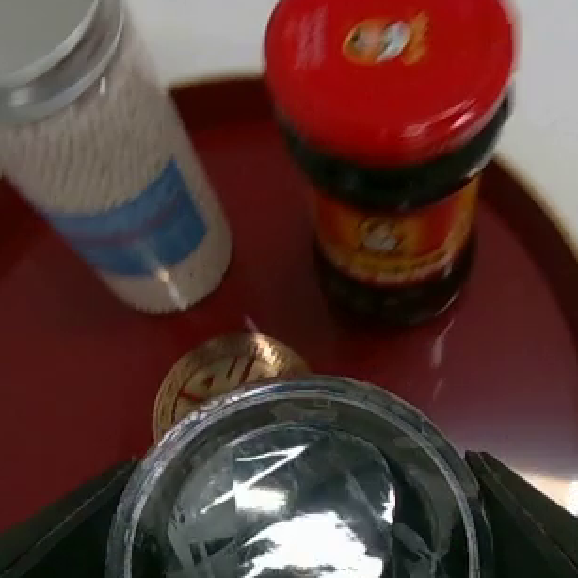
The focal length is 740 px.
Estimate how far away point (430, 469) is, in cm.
12.1
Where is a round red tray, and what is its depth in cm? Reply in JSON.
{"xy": [16, 375], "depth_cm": 32.1}
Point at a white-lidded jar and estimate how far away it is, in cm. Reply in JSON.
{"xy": [12, 27], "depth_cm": 18.3}
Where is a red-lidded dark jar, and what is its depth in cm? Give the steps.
Position in the image: (392, 40)
Edge pixels: (287, 132), (497, 132)
Span in pixels = 497 - 287 = 210 px
Actual span ~ 5.6 cm
Distance = focal length * actual span / span in pixels = 740 * 5.6 / 210 = 19.7 cm
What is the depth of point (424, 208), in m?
0.213
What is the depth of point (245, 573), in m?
0.116
